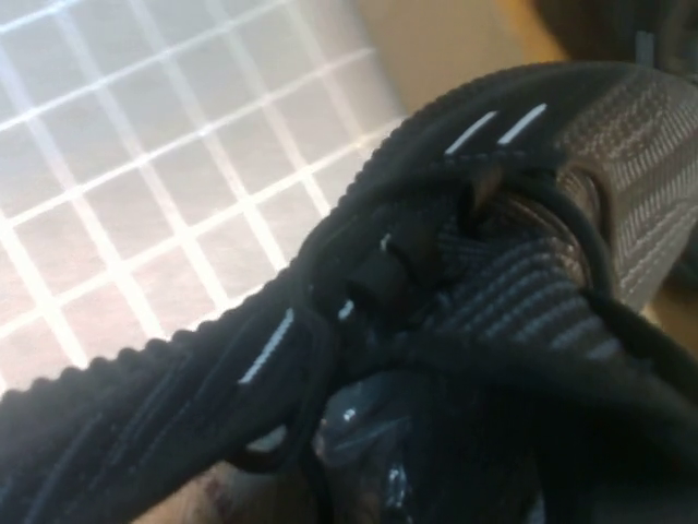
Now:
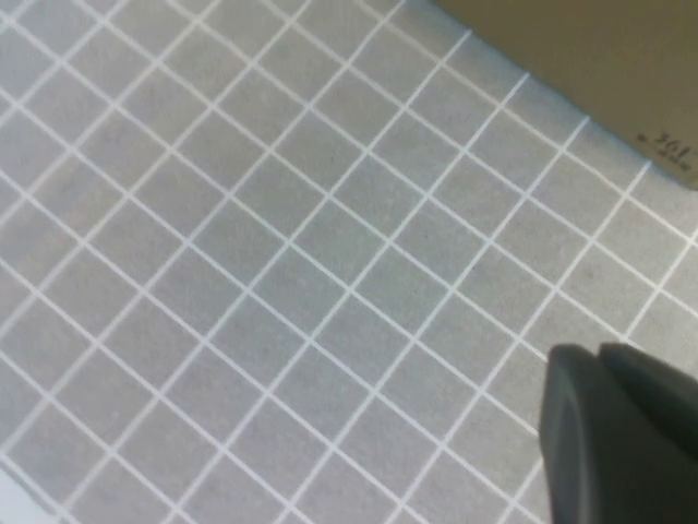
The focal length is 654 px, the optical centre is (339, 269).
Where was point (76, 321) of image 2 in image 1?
out of view
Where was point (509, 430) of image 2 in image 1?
out of view
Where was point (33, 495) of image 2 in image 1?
out of view
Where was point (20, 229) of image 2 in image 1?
out of view
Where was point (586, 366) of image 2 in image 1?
on the gripper
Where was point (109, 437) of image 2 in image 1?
out of view
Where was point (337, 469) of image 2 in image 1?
out of view
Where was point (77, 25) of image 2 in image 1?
out of view
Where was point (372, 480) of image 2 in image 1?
out of view
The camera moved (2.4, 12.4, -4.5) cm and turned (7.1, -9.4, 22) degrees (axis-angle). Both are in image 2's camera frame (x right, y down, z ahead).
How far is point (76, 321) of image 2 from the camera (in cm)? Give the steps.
Match in image 1: out of view, so can't triangulate
Estimated depth ≈ 38.8 cm
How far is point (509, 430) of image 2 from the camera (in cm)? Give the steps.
Match in image 1: out of view, so can't triangulate
Estimated depth ≈ 37.6 cm
